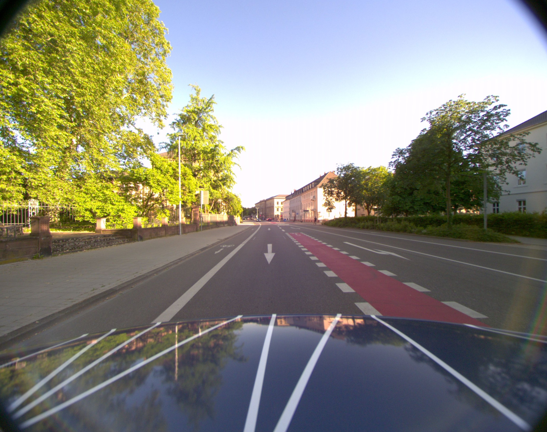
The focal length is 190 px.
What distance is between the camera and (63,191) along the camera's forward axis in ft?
85.4

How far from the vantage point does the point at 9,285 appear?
15.1 ft

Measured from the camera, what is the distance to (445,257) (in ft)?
25.2

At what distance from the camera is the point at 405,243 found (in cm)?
1166

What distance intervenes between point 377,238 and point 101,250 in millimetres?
16580

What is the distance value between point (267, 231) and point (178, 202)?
37.4 ft

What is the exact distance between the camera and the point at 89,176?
87.7 ft

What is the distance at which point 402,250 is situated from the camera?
366 inches

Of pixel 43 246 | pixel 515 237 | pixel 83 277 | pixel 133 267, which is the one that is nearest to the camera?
pixel 83 277

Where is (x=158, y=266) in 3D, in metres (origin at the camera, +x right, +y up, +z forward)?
(-3.96, -1.65, 6.53)

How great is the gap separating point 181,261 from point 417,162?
16.7 metres

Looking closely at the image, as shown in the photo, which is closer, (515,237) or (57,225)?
(515,237)

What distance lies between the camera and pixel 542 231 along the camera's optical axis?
1296cm

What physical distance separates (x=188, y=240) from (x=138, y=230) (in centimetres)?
294

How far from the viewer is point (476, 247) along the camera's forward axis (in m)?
10.3

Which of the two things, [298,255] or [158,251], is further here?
[158,251]

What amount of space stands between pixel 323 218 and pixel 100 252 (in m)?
56.2

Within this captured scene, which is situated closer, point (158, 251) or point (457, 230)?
point (158, 251)

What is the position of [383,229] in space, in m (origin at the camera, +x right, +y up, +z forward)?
(12.00, -1.28, 21.22)

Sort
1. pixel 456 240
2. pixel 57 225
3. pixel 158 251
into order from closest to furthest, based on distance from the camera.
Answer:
1. pixel 158 251
2. pixel 456 240
3. pixel 57 225

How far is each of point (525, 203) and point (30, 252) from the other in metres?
46.5

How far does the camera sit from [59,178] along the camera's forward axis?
903 inches

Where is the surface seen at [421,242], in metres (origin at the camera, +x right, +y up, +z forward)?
(9.20, -1.53, 12.03)
